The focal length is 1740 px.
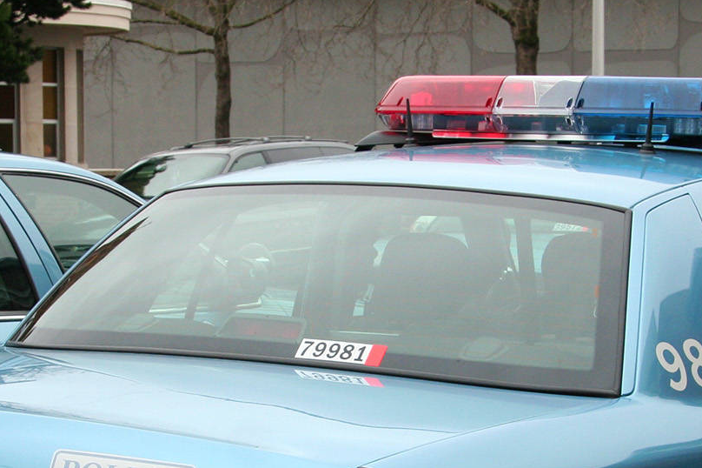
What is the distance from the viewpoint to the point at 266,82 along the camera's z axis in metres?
42.7

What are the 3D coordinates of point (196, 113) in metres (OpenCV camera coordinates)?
(-3.80, -2.95, 43.61)

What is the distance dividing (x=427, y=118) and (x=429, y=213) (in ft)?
3.00

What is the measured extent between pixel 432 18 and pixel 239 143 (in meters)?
15.6

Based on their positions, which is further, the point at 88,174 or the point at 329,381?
the point at 88,174

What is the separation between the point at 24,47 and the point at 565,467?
18439 millimetres

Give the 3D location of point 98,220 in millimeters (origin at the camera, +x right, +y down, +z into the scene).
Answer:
(-916, -46, 6409)

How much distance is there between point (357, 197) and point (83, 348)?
71 centimetres

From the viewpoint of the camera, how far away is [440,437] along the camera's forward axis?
296 cm

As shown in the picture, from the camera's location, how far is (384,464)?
9.33 feet

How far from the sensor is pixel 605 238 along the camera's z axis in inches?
143

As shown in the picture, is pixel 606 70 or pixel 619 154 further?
pixel 606 70

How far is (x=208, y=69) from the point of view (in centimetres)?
4308

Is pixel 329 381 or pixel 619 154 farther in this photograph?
pixel 619 154

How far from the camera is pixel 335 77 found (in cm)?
4144

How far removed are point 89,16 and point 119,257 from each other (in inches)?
841

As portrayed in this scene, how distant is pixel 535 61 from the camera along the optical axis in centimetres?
3377

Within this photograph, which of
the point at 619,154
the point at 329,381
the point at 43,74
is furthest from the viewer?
the point at 43,74

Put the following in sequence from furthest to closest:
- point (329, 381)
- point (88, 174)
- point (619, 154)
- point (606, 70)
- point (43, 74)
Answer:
point (606, 70), point (43, 74), point (88, 174), point (619, 154), point (329, 381)

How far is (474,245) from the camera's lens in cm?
371

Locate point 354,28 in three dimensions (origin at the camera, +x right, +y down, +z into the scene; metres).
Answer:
(0.08, -3.82, 32.90)

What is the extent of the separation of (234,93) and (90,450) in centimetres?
4068

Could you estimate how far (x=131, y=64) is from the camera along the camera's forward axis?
44.6 meters
